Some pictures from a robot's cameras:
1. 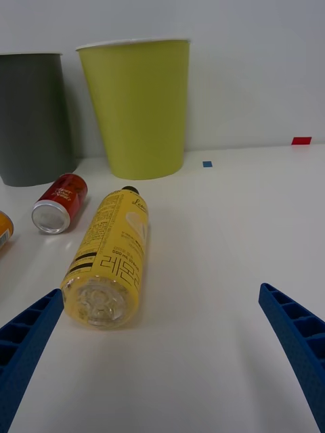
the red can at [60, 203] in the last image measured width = 5.2 cm
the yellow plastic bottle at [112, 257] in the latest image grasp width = 6.2 cm
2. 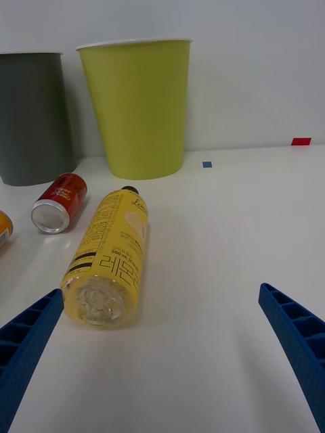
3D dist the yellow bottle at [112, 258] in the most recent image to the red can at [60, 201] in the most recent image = 18.1 cm
